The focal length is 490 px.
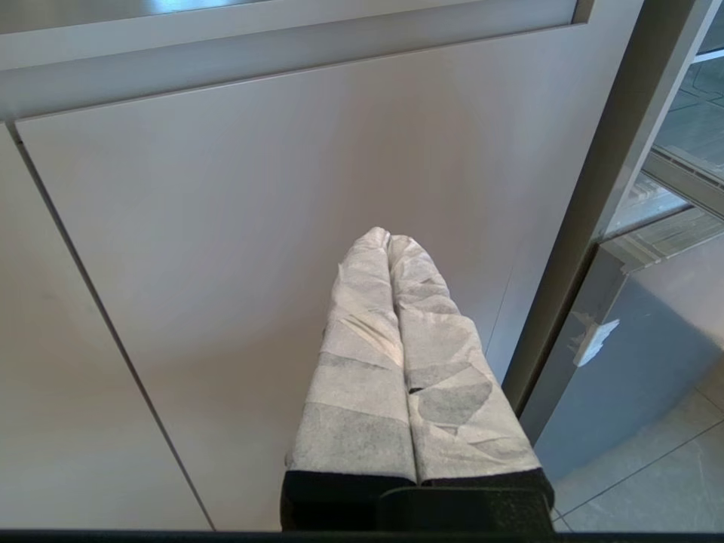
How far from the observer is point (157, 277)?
0.383 metres

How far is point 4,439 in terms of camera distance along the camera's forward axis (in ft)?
1.385

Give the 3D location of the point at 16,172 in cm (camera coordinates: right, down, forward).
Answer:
(-20.9, -6.0, 28.8)

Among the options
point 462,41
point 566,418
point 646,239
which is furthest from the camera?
point 566,418

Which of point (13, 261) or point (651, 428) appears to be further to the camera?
point (651, 428)

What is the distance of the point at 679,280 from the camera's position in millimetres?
655

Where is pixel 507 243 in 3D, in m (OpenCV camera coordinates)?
(0.166, -0.033, 0.570)

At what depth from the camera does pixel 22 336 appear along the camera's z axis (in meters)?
0.362

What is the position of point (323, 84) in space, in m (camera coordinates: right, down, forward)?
(-0.027, -0.131, 0.344)

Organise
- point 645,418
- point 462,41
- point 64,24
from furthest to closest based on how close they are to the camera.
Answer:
point 645,418 > point 462,41 > point 64,24

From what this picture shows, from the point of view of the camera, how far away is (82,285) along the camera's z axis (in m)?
0.357

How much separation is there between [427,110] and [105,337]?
0.324 m

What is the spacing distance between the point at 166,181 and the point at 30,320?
152mm

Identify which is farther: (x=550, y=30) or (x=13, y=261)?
(x=550, y=30)

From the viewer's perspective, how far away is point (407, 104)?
0.386 meters

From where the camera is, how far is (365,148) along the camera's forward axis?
39.5 centimetres

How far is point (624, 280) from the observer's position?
0.583 metres

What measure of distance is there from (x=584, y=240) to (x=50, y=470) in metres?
0.652

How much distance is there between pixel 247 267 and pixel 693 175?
1.604 feet

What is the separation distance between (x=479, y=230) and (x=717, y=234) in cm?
32.3

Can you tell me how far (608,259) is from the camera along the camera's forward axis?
602mm

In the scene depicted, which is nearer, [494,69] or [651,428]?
[494,69]

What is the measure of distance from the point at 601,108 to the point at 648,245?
204 mm
